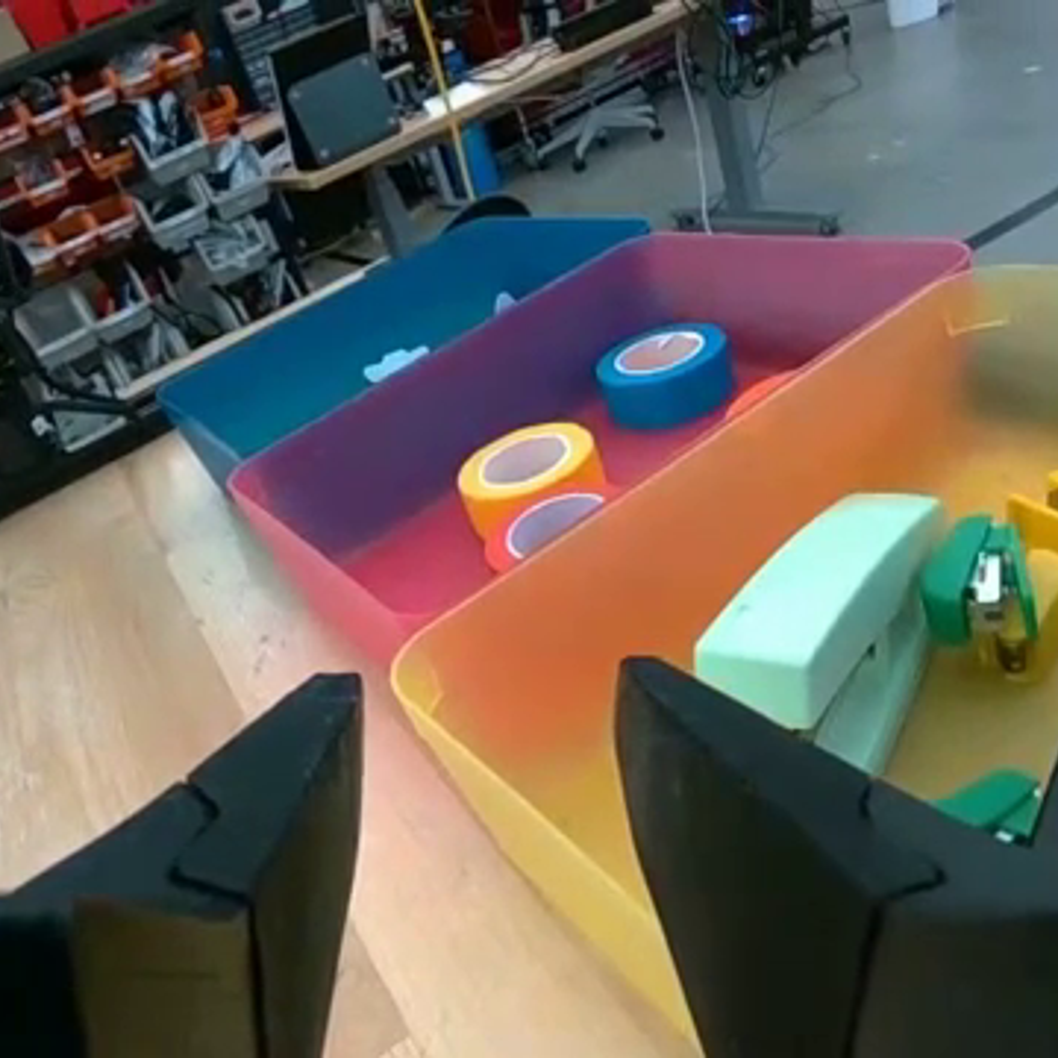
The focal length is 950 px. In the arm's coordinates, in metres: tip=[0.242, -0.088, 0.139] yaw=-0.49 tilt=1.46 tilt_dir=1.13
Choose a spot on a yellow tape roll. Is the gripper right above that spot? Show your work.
Yellow tape roll: at (530, 465)
Going straight down, the gripper lands: below the picture
Error right in the picture ≈ 0.007 m
Error up in the picture ≈ 0.299 m
Picture right, in the arm's axes = (cos(yaw), sin(yaw)) = (cos(-0.49), sin(-0.49)) = (0.882, -0.471)
Picture up, in the arm's axes = (-sin(yaw), cos(yaw)) = (0.471, 0.882)
Move = error right × picture right + error up × picture up = 0.007 × (0.882, -0.471) + 0.299 × (0.471, 0.882) = (0.147, 0.260) m
New position = tip + move = (0.242, -0.088) + (0.147, 0.260) = (0.389, 0.172) m
Distance to move = √(0.147² + 0.260²) = 0.299 m
Lined up (within 0.02 m)? 0.299 ≥ 0.02, so no
